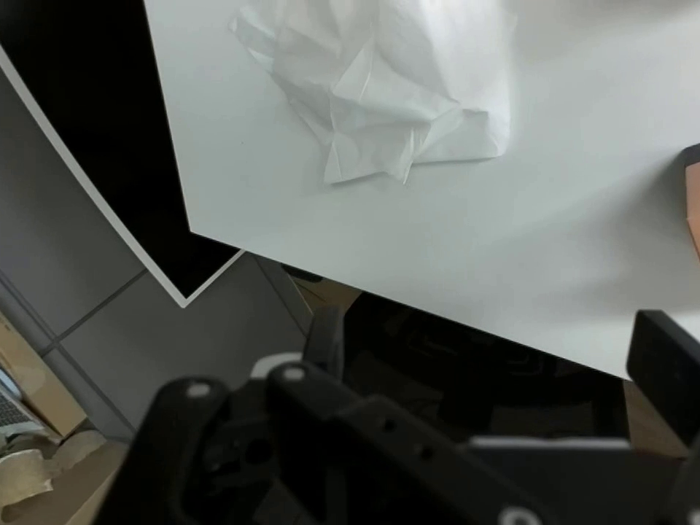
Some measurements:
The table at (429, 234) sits 601 millimetres from the camera.
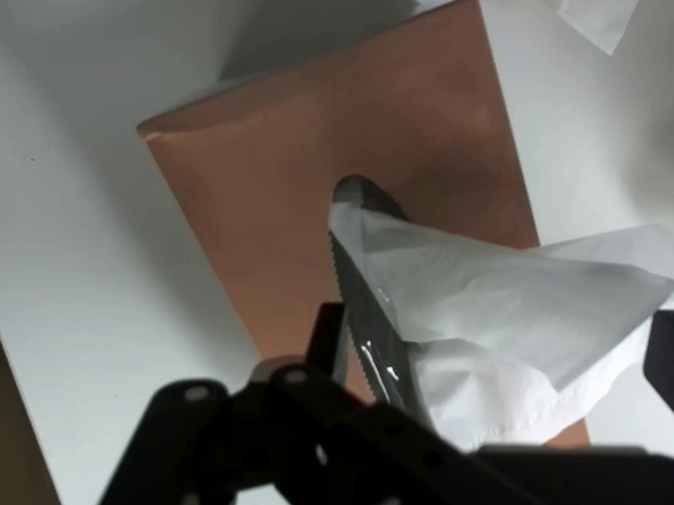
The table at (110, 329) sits 355 millimetres from the camera.
